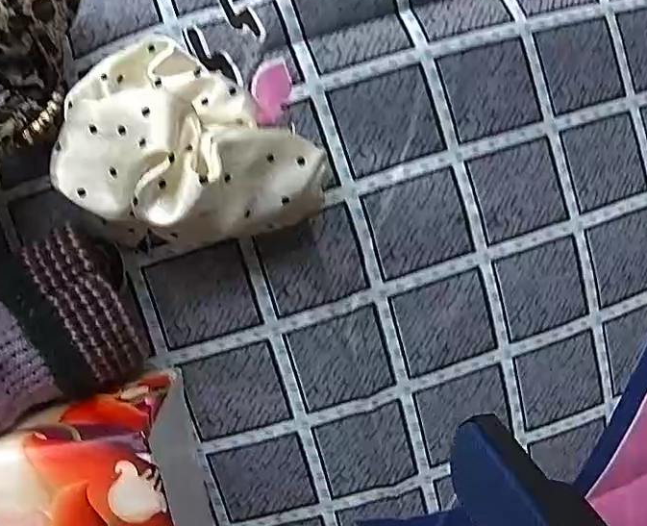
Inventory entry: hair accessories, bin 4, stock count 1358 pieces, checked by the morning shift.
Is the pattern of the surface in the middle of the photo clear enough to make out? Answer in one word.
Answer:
Yes
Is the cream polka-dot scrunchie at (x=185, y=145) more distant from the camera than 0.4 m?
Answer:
no
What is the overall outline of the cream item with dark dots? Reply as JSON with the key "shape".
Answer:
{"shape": "rounded"}
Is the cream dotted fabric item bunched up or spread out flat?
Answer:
Bunched up
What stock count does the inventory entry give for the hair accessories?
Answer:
The entry gives a stock count of 1358 pieces.
